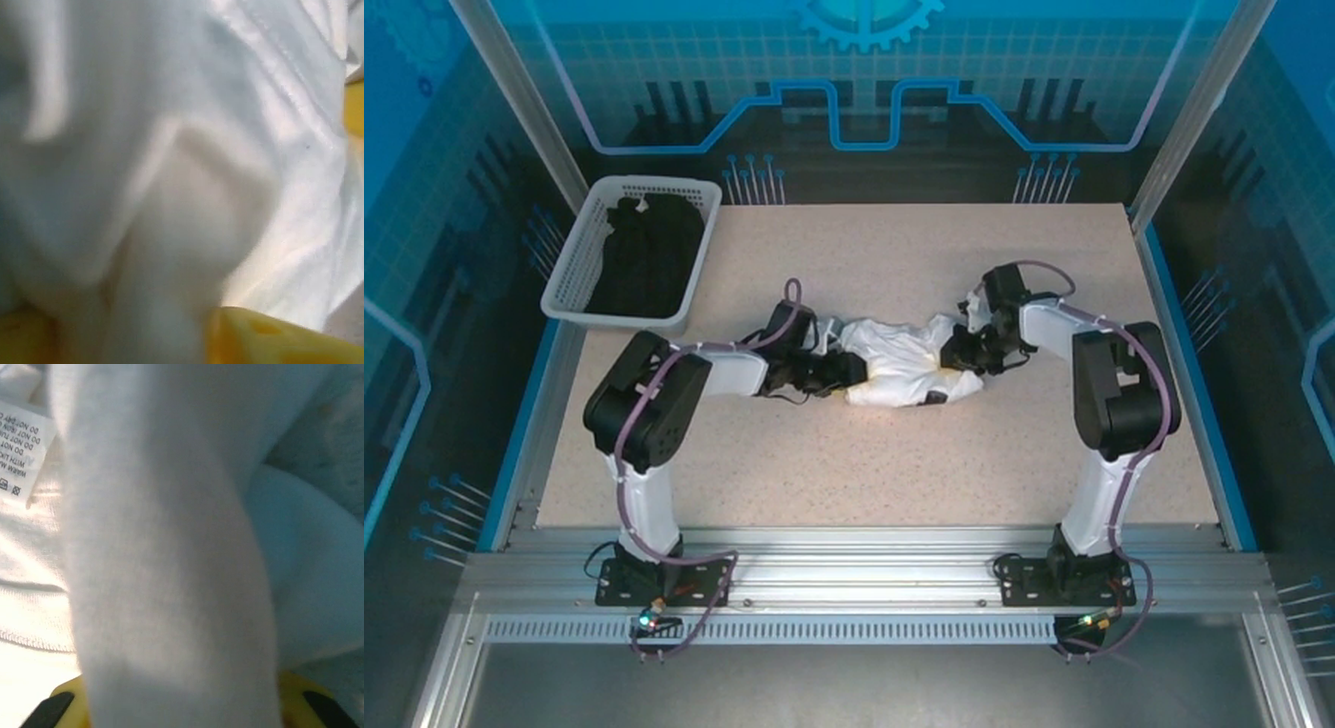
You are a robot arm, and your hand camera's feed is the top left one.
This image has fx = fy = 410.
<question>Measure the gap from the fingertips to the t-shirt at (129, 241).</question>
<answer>1.1 in</answer>
